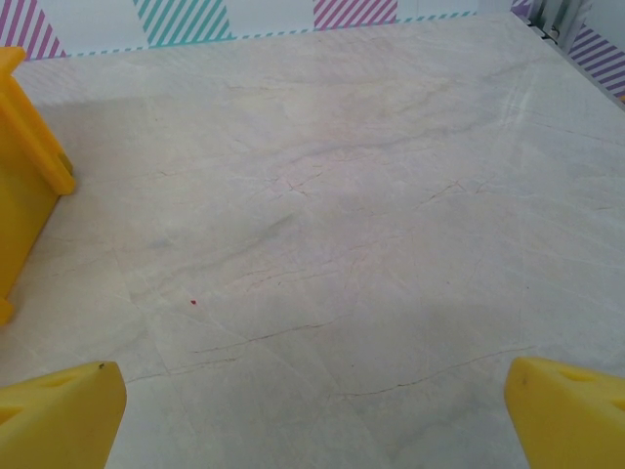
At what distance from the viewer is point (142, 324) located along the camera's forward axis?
181 millimetres

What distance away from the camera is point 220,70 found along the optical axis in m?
0.336

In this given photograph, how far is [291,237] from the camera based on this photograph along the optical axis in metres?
0.210

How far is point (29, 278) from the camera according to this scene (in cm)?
20.2

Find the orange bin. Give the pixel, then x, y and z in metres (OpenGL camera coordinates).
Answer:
(25, 185), at (-0.153, 0.028, -0.206)

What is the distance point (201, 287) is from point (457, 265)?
0.129 meters

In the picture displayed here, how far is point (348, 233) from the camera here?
8.26 inches

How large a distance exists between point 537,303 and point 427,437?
8.3 centimetres

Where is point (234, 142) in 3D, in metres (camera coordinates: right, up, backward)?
(-0.051, 0.066, -0.268)

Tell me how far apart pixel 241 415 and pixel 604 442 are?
0.123m

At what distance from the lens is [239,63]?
343 mm

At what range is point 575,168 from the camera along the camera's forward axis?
0.233 metres

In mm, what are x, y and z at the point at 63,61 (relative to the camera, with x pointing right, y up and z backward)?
(-236, 169, -367)

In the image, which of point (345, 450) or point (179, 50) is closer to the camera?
point (345, 450)

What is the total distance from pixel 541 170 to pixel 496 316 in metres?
0.112

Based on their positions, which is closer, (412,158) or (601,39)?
(412,158)

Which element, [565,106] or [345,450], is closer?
[345,450]

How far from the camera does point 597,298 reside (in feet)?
0.579
